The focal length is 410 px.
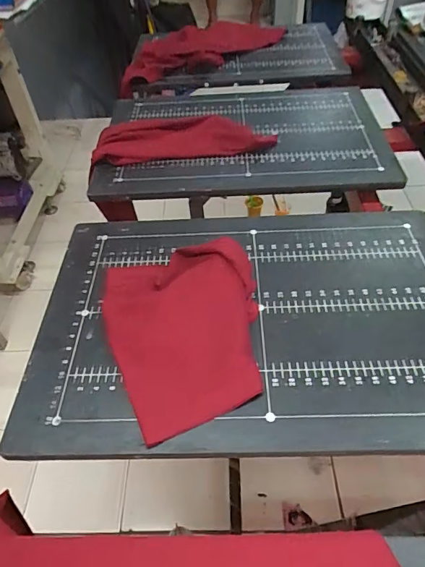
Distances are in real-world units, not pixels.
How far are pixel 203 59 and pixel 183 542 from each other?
1.203 m

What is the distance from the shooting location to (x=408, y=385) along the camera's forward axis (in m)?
0.495

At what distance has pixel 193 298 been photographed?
0.558 m

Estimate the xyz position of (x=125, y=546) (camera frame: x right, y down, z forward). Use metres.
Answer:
(-0.086, 0.259, 0.408)

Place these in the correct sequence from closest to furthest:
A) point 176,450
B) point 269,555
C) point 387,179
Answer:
point 269,555, point 176,450, point 387,179

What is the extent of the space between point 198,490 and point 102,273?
0.649 m

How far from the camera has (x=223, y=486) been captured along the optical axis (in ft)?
3.293

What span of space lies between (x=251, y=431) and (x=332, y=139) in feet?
2.152

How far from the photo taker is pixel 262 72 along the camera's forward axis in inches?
43.58

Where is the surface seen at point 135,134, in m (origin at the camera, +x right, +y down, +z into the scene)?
(-0.167, -0.324, 0.896)

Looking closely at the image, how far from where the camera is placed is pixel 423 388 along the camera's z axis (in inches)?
19.28

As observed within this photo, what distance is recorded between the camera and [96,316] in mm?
591

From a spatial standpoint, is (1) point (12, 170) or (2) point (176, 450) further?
(1) point (12, 170)

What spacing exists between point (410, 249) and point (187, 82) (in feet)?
2.606

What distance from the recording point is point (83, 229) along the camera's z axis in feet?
2.411

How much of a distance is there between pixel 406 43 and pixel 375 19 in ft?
0.384

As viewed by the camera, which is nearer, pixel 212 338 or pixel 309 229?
pixel 212 338

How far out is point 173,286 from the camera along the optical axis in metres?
0.574

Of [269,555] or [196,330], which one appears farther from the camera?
[196,330]

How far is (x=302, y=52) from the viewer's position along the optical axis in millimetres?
1180

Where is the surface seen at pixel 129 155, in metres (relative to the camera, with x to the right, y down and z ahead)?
(-0.176, -0.272, 0.876)

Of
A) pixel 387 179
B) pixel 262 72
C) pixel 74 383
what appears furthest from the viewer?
pixel 262 72

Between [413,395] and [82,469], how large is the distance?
84.4 centimetres
